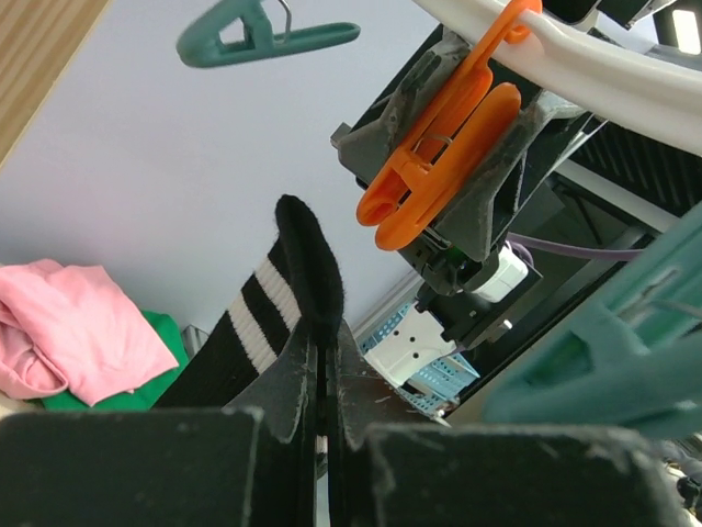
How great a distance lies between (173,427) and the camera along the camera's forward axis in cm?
3.3

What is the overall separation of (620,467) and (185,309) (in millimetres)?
829

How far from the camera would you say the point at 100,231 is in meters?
0.665

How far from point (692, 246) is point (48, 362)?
1.819 feet

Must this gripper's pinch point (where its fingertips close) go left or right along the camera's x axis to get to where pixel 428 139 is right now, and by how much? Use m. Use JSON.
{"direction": "right", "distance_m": 0.032}

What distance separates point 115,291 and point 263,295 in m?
0.582

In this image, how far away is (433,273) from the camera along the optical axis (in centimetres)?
34.1

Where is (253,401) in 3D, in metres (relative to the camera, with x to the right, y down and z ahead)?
(-0.017, 0.024, 0.081)

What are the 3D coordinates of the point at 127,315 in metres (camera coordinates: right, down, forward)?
(-0.306, 0.071, 0.629)

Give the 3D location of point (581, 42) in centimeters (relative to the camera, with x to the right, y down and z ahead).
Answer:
(6.1, -5.9, 12.8)

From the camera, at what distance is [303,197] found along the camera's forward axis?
2.552ft

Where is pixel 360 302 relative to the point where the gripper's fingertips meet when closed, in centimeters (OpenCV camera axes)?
(2.7, 6.0, 82.0)

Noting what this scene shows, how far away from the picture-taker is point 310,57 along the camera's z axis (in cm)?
65.8

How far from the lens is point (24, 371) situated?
0.459 meters

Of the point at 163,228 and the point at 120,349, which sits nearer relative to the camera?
the point at 120,349

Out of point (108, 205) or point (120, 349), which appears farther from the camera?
point (108, 205)

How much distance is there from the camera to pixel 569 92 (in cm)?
13.1

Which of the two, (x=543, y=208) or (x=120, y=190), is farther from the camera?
(x=543, y=208)

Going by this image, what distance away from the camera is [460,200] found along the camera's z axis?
0.479 feet

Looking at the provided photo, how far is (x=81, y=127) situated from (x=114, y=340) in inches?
10.80

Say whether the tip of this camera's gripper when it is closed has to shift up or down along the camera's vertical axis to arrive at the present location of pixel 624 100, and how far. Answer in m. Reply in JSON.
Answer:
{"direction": "up", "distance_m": 0.060}

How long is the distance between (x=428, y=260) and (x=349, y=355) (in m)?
0.239

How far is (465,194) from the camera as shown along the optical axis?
142 mm

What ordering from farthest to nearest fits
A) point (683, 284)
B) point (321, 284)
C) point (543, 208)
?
1. point (543, 208)
2. point (321, 284)
3. point (683, 284)

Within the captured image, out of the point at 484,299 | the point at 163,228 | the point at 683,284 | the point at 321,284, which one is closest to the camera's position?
the point at 683,284

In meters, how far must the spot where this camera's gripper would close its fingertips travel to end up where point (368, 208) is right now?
0.040
